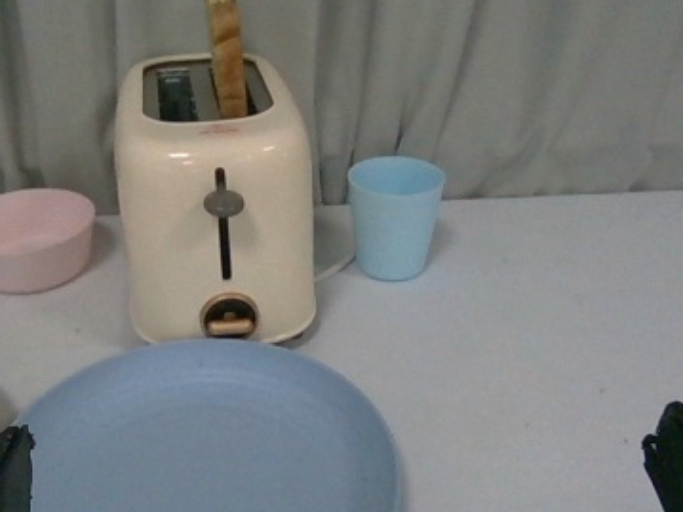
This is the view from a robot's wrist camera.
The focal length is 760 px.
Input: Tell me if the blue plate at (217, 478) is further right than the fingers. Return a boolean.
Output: false
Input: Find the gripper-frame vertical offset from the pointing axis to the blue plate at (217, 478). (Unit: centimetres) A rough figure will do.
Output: down by 26 cm
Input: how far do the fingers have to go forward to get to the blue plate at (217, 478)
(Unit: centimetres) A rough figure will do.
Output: approximately 24 cm
